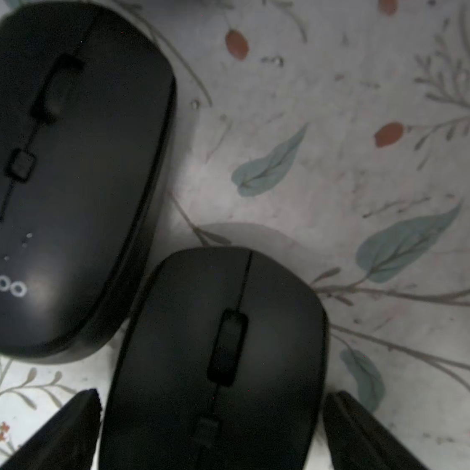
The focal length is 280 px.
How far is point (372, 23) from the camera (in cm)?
7.6
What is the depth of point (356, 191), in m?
0.084
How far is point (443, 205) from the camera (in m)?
0.082
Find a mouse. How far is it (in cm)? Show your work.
Position in the image: (212, 413)
Edge pixels: (116, 366), (322, 396)
Apparent span = √((322 − 116)² + (396 − 366)²) = 208 px
Actual span ≈ 5.6 cm
Distance from the camera = focal length × actual span / apparent span = 280 × 5.6 / 208 = 7.5 cm
